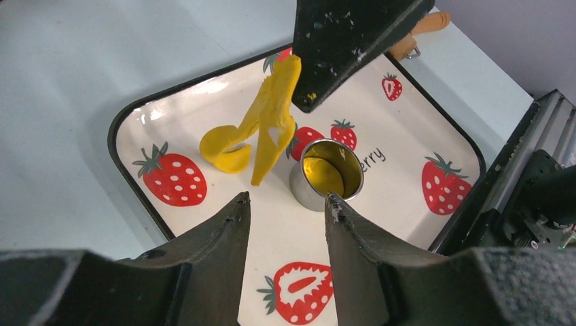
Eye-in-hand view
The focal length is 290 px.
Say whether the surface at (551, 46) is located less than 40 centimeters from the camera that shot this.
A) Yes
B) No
B
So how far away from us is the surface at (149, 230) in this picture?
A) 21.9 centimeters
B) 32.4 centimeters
A
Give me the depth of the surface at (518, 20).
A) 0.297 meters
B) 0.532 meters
B
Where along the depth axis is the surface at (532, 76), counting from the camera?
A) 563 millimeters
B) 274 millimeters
A
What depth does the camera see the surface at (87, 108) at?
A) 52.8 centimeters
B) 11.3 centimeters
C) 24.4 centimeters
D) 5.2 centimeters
C
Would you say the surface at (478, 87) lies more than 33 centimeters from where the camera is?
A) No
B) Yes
B
